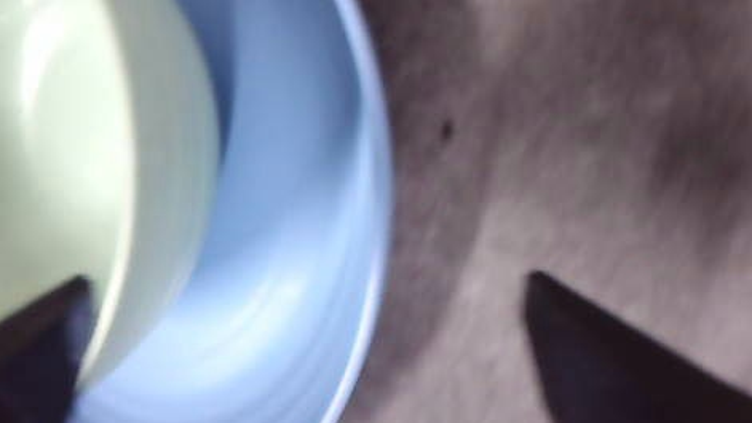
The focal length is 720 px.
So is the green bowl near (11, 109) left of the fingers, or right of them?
left
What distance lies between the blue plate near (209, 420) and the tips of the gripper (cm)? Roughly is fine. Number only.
10
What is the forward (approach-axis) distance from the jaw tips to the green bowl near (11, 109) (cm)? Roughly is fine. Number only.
12
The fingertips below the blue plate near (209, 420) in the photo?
no
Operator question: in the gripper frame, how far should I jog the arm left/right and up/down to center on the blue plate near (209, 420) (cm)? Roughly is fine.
left by 3 and down by 8
